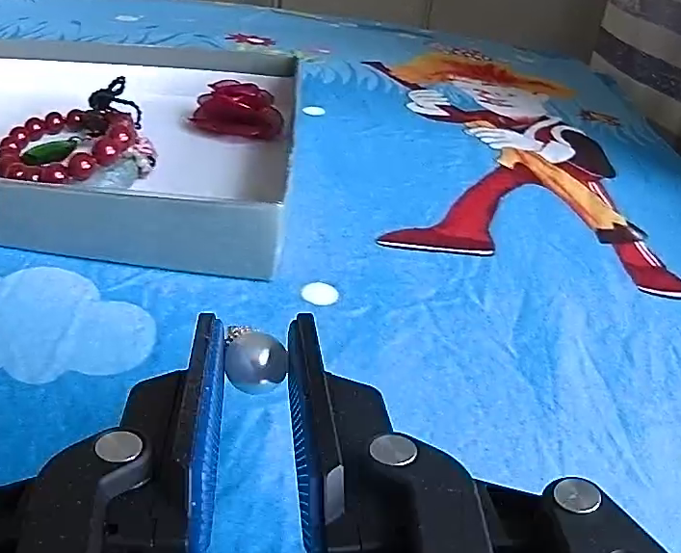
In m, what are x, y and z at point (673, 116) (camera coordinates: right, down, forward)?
(0.334, -0.142, 0.506)

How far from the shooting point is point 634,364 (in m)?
0.204

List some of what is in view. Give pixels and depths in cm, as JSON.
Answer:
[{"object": "blue cartoon sheet", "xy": [492, 373], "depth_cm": 19.3}, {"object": "tray", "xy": [97, 228], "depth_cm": 19.7}, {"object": "grey pearl pendant", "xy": [256, 363], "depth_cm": 12.4}]

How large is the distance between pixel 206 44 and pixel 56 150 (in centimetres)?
22.6

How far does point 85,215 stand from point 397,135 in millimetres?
201

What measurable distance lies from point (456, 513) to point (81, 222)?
0.171 m

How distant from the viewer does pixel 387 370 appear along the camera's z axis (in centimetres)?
18.9

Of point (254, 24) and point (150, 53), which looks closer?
point (150, 53)

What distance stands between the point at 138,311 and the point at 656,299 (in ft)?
0.702

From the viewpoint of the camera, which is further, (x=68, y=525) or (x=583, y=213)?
(x=583, y=213)

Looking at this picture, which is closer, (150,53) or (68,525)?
(68,525)

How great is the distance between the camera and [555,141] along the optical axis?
0.372 m

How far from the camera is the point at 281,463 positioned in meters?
0.155

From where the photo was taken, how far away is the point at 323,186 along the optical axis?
0.279 metres

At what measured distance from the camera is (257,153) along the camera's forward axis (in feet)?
0.942

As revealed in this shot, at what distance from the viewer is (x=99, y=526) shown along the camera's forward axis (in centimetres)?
6.3

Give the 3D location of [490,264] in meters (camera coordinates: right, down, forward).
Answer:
(0.063, -0.004, 0.244)

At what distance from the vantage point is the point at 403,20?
84.9 cm
